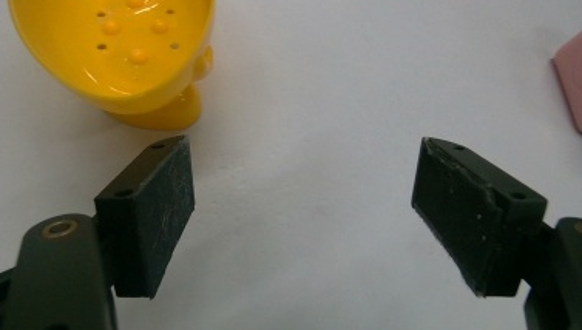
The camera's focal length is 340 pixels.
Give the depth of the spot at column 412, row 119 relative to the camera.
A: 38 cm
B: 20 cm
B

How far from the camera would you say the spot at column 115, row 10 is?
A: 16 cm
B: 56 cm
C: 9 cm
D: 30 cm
A

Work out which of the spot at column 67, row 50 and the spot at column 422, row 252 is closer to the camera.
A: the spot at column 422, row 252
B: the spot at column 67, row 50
B

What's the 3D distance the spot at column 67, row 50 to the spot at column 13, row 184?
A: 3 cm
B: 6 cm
B

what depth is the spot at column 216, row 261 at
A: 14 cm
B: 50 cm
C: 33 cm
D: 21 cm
A

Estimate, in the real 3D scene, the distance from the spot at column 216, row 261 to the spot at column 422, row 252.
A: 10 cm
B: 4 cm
A

